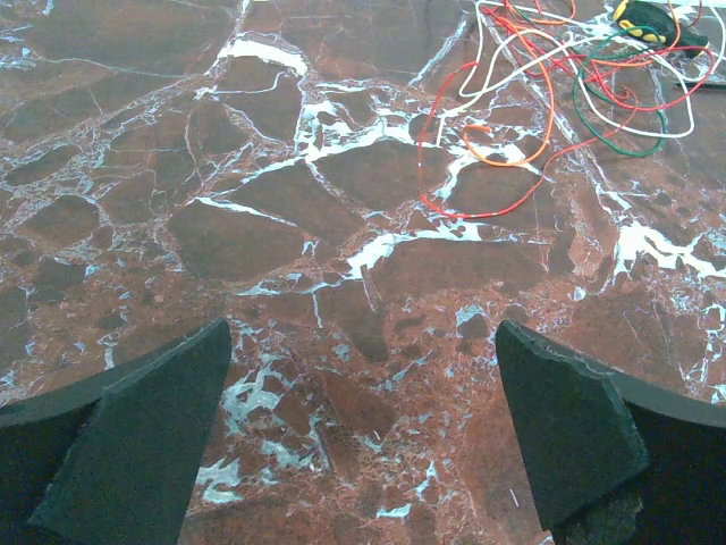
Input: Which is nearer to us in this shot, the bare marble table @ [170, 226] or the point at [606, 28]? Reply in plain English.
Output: Of the bare marble table @ [170, 226] and the point at [606, 28], the lower depth value goes to the bare marble table @ [170, 226].
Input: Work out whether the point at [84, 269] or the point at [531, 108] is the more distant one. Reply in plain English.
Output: Of the point at [84, 269] and the point at [531, 108], the camera is farther from the point at [531, 108].
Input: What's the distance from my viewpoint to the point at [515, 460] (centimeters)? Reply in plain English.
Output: Looking through the camera, the point at [515, 460] is about 20.1 centimetres away.
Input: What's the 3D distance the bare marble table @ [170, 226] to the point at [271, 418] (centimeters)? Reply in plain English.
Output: The Euclidean distance from the bare marble table @ [170, 226] to the point at [271, 418] measures 11.7 centimetres.
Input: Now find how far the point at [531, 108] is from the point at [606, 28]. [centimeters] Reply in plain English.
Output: Taking depth into account, the point at [606, 28] and the point at [531, 108] are 15.7 centimetres apart.
